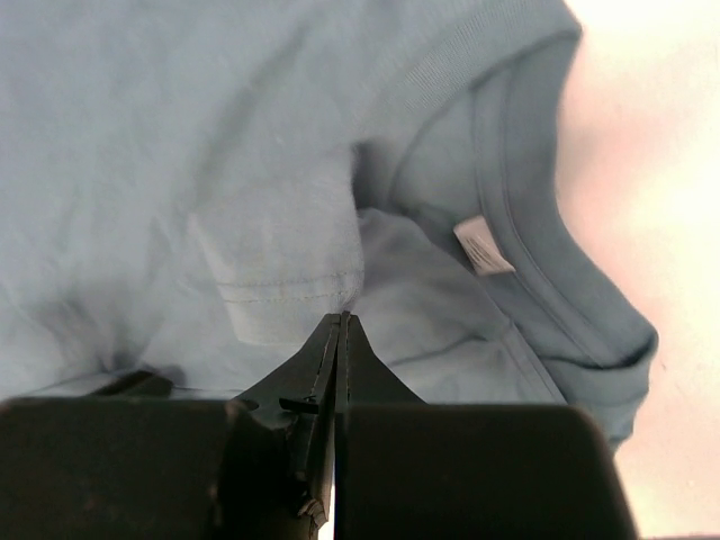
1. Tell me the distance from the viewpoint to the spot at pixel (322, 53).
6.6 in
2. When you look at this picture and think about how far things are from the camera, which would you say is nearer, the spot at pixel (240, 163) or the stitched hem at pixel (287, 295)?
The stitched hem at pixel (287, 295)
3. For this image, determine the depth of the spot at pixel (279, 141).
7.4 in
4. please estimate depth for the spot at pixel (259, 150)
7.5 in
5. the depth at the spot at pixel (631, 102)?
6.2 in
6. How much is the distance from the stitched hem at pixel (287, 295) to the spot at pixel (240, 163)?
2.9 in
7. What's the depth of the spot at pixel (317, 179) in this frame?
6.8 in
